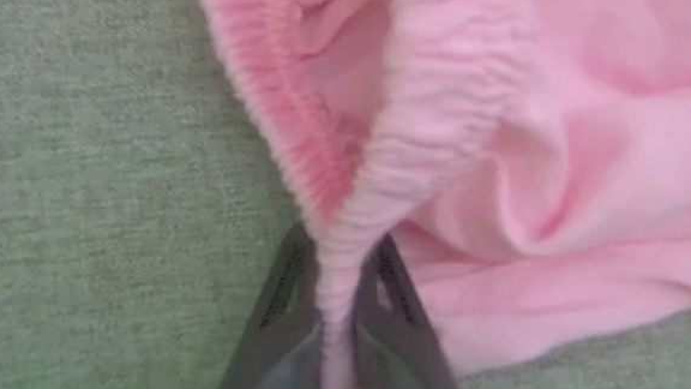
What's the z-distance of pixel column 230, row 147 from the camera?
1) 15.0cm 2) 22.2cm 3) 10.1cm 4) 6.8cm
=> 3
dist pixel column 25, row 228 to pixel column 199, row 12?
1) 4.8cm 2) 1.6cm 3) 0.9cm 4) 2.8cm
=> 1
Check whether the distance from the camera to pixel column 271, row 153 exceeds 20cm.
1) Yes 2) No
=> 2
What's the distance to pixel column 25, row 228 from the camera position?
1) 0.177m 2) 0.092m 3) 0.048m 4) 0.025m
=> 2
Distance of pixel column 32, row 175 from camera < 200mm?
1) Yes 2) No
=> 1
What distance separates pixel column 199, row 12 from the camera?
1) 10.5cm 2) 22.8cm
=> 1
